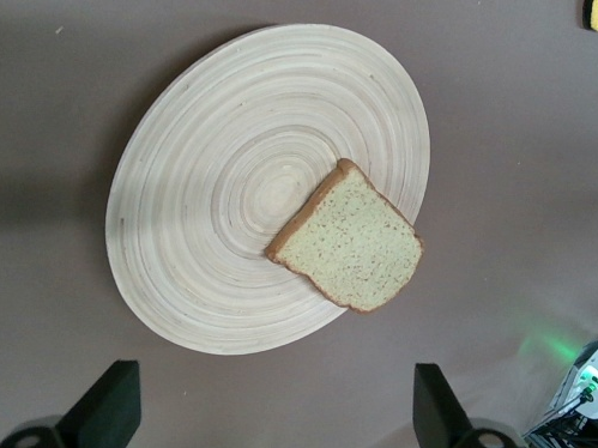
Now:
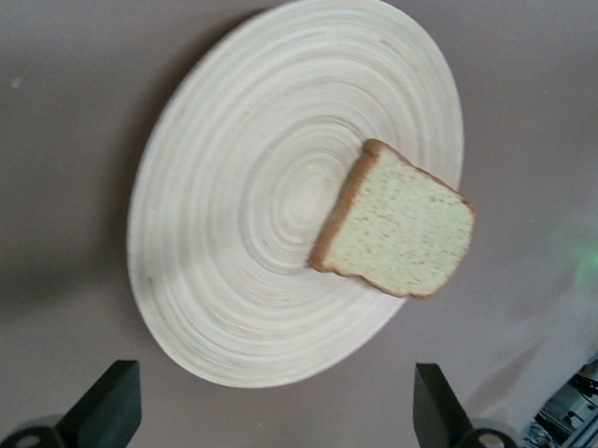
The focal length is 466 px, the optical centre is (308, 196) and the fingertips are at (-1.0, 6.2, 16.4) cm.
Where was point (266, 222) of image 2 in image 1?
[235, 204]
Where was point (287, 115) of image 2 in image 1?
[275, 117]
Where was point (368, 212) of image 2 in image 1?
[327, 220]
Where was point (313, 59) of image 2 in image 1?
[308, 75]
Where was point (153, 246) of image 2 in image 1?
[133, 192]
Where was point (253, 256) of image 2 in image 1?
[216, 231]
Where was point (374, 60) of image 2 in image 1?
[361, 91]
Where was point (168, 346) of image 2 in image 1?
[122, 284]
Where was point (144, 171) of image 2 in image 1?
[142, 126]
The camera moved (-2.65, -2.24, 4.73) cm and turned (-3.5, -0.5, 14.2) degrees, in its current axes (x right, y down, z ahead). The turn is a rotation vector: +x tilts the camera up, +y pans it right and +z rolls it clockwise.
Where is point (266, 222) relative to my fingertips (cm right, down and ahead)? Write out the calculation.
In image 1: (235, 204)
Lens distortion: small
With the camera's turn undone = (235, 204) rotated by (3.5, 0.5, -14.2) degrees = (240, 193)
Disparity in y = 193 - 222 = -29 px
Pixels from centre = 193 - 196 = -3 px
Depth = (focal length * move down - pixels from centre * move ahead) / disparity = (466 * (-2.24) - (-3) * 4.73) / (-29) = (-1043.84 - (-14.19)) / (-29) = -1029.65 / (-29) = 35.5 cm
Right of the camera = (x - centre x) * depth / focal length = (266 - 308) * 35.5 / 466 = -3.2 cm
Down from the camera = (y - centre y) * depth / focal length = (222 - 196) * 35.5 / 466 = 2.0 cm
Offset = (right, down, depth) - fingertips = (-3.2, 2.0, 35.5) - (-1.0, 6.2, 16.4) = (-2.2, -4.2, 19.1) cm
Between the fingers? no
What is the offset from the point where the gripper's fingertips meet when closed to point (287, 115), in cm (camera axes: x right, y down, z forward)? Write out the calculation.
In image 1: (275, 117)
Lens distortion: small
With the camera's turn undone = (275, 117) rotated by (3.5, 0.5, -14.2) degrees = (257, 98)
Disparity in x = 257 - 287 = -30 px
Pixels from centre = 257 - 308 = -51 px
Depth = (focal length * move right - pixels from centre * move ahead) / disparity = (466 * (-2.65) - (-51) * 4.73) / (-30) = (-1234.9 - (-241.23)) / (-30) = -993.67 / (-30) = 33.1 cm
Right of the camera = (x - centre x) * depth / focal length = (287 - 308) * 33.1 / 466 = -1.5 cm
Down from the camera = (y - centre y) * depth / focal length = (115 - 196) * 33.1 / 466 = -5.8 cm
Offset = (right, down, depth) - fingertips = (-1.5, -5.8, 33.1) - (-1.0, 6.2, 16.4) = (-0.5, -12.0, 16.7) cm
Between the fingers? no
